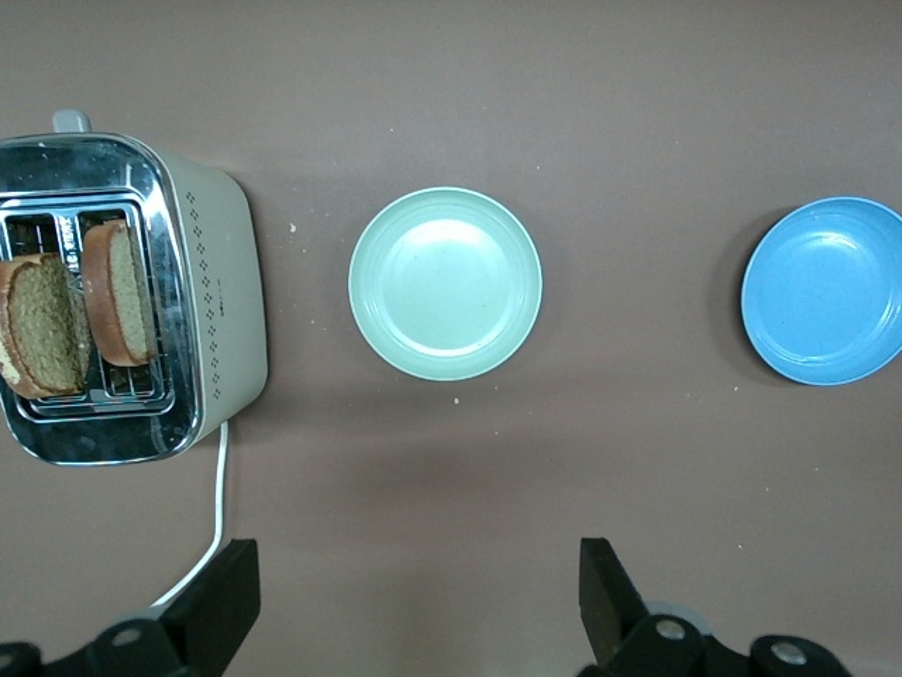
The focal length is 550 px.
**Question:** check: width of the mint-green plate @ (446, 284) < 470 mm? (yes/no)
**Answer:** Yes.

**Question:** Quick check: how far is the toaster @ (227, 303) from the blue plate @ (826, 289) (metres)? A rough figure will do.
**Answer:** 0.61 m.

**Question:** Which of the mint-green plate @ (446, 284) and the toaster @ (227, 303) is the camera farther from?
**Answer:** The mint-green plate.

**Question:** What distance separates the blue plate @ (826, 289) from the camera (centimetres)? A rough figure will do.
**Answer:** 59 cm.

